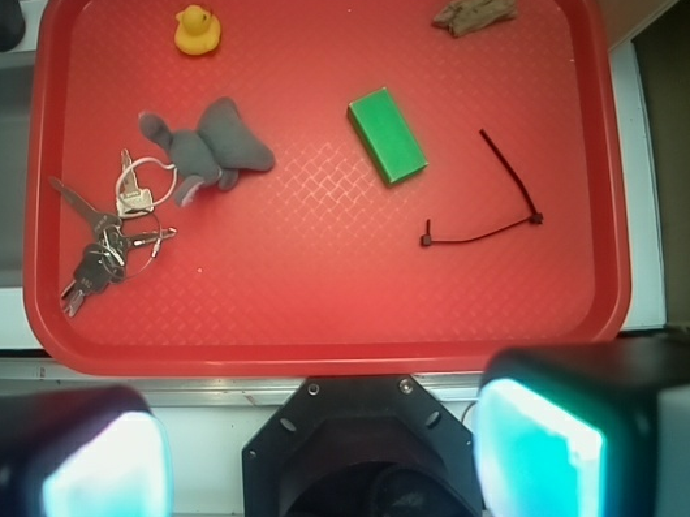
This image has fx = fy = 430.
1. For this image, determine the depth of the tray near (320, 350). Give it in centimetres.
27.7 centimetres
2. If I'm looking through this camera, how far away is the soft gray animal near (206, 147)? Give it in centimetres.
25.5 centimetres
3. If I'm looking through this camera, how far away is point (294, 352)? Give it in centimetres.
27.5 centimetres
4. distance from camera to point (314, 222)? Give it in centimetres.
28.9 centimetres
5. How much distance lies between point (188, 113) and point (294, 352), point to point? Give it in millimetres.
178 millimetres
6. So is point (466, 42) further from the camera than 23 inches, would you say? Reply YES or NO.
NO
